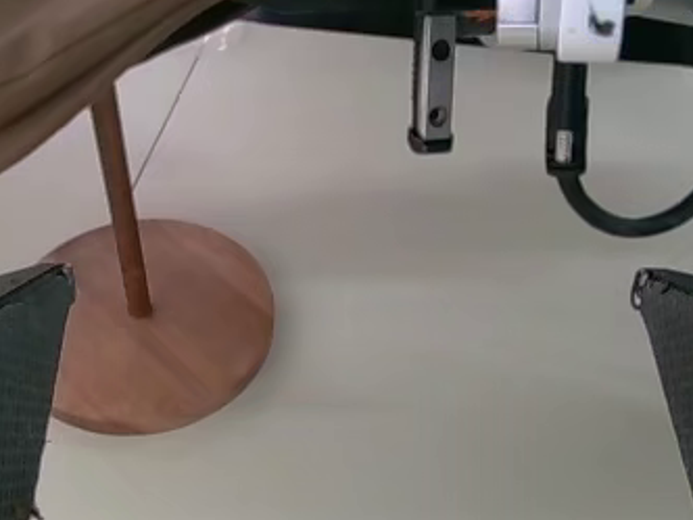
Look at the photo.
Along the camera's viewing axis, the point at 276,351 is 41.3 cm out.
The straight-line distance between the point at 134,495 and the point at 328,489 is 8.3 cm.
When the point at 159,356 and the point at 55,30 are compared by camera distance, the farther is the point at 159,356.
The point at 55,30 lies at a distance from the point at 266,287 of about 22.2 cm.
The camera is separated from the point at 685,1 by 26.4 cm.
